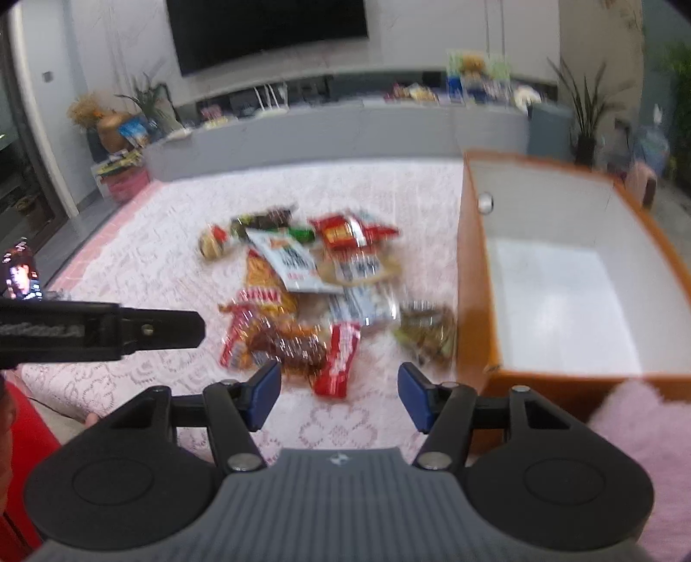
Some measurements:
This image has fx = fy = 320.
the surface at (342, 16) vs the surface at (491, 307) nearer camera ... The surface at (491, 307)
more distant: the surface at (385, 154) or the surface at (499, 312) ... The surface at (385, 154)
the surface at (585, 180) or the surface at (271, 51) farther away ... The surface at (271, 51)
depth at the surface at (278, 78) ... 1.67 m
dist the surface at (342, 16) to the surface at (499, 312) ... 1.81 m
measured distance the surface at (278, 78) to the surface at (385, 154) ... 0.85 m
